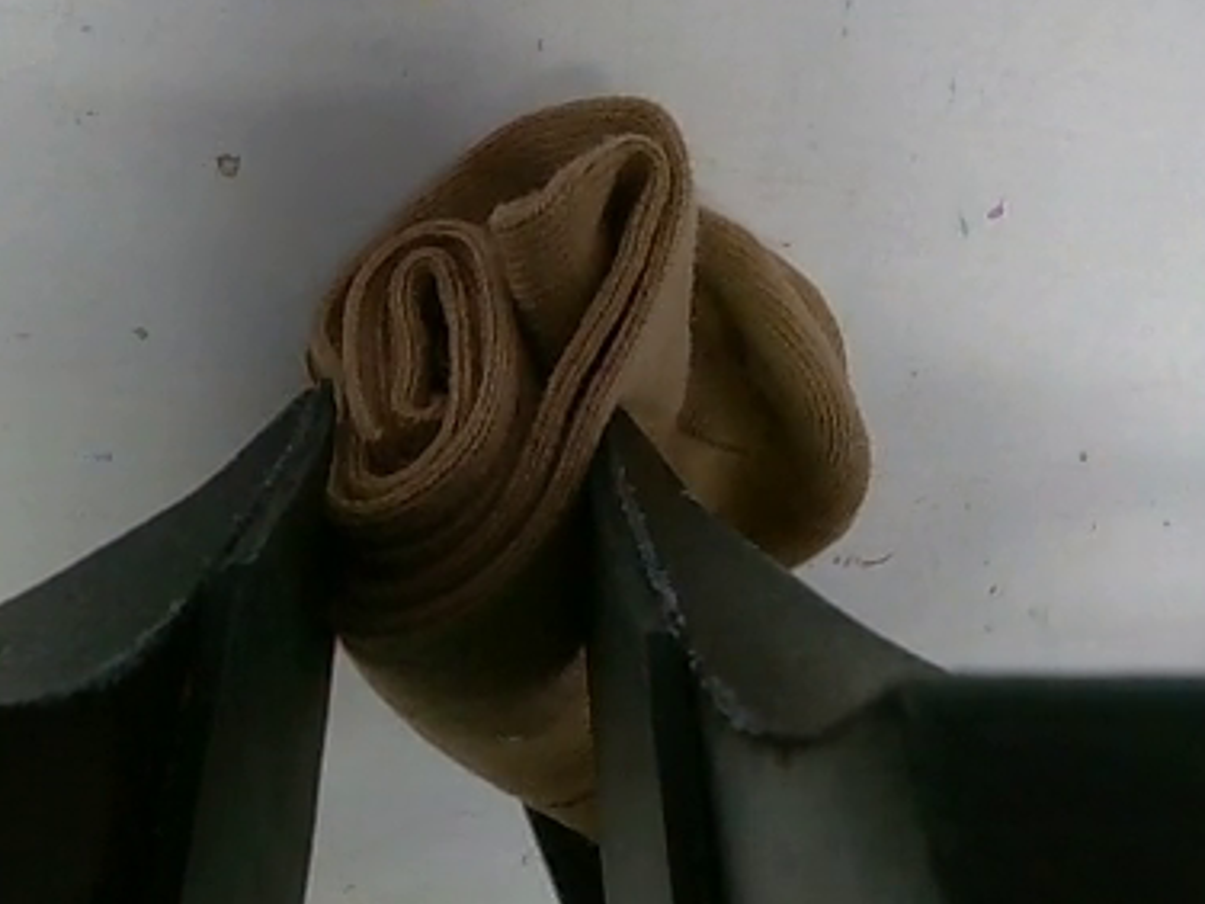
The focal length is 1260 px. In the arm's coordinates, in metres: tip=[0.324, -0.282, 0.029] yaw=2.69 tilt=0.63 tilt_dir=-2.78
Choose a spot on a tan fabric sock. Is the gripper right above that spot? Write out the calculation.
Tan fabric sock: pixel (556, 286)
Where the gripper would land: (467, 426)
Error right in the image ≈ 0.007 m
Error up in the image ≈ 0.021 m
Image right, in the arm's axes = (cos(yaw), sin(yaw)) = (cos(2.69), sin(2.69)) = (-0.900, 0.436)
Image up, in the arm's axes = (-sin(yaw), cos(yaw)) = (-0.436, -0.900)
Move = error right × image right + error up × image up = 0.007 × (-0.900, 0.436) + 0.021 × (-0.436, -0.900) = (-0.015, -0.016) m
Goal = tip + move = (0.324, -0.282) + (-0.015, -0.016) = (0.309, -0.298) m
Distance to move = √((-0.015)² + (-0.016)²) = 0.022 m
Lined up (within 0.02 m)? 0.022 ≥ 0.02, so no
